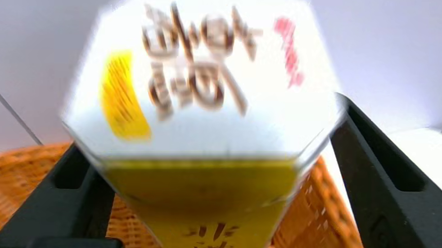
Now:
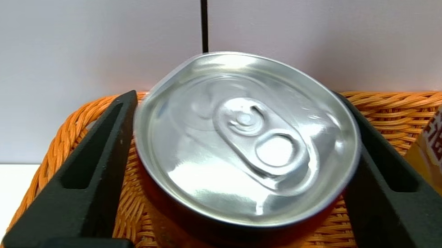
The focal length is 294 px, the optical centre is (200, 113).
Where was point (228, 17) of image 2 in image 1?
[26, 96]
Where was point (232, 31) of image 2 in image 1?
[36, 104]
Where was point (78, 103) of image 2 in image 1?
out of view
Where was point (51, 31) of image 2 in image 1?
out of view
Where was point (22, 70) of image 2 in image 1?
out of view
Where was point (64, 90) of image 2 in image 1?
out of view
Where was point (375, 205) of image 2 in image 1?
on the gripper
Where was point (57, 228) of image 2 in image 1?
on the gripper
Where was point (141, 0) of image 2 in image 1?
out of view
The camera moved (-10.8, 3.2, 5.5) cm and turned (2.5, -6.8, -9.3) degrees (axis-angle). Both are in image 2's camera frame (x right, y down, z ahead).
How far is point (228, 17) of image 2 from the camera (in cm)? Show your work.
Same point in image 1: (26, 96)
Lens distortion: small
Without the rotation = (26, 96) rotated by (-2.5, 6.8, 9.3) degrees = (74, 86)
Disparity in x = 74 - 228 = -154 px
Pixels from centre = 74 - 200 = -126 px
Depth = (focal length * move right - pixels from centre * move ahead) / disparity = (294 * (-10.8) - (-126) * 5.5) / (-154) = (-3175.2 - (-693)) / (-154) = -2482.2 / (-154) = 16.1 cm
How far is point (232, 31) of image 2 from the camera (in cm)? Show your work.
Same point in image 1: (36, 104)
Lens distortion: small
Without the rotation = (36, 104) rotated by (-2.5, 6.8, 9.3) degrees = (82, 95)
Disparity in x = 82 - 232 = -150 px
Pixels from centre = 82 - 200 = -118 px
Depth = (focal length * move right - pixels from centre * move ahead) / disparity = (294 * (-10.8) - (-118) * 5.5) / (-150) = (-3175.2 - (-649)) / (-150) = -2526.2 / (-150) = 16.8 cm
